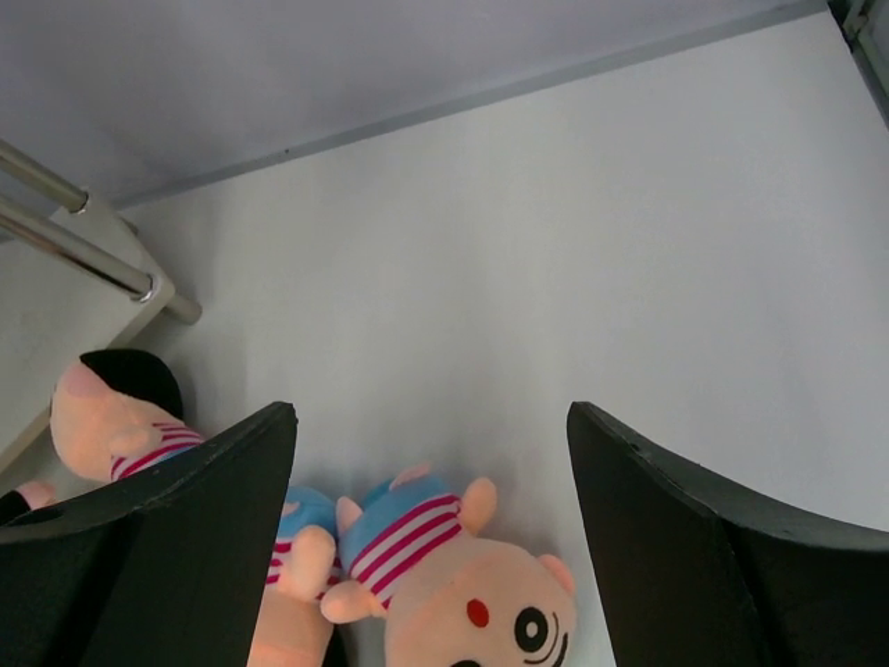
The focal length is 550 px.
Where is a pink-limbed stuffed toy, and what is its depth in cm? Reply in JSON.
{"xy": [464, 600], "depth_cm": 29.5}
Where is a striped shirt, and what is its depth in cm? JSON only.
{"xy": [177, 438], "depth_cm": 42.5}
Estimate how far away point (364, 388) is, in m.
0.47
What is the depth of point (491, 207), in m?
0.49
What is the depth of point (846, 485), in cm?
34.2
